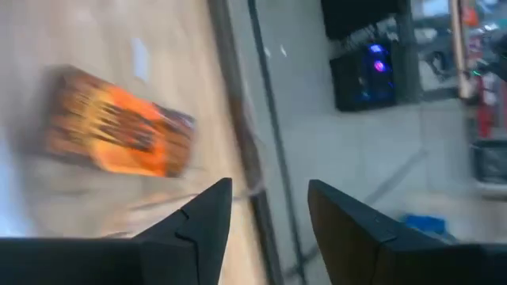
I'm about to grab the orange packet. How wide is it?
Around 7.4 centimeters, I'd say.
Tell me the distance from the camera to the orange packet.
Roughly 21.9 centimeters.
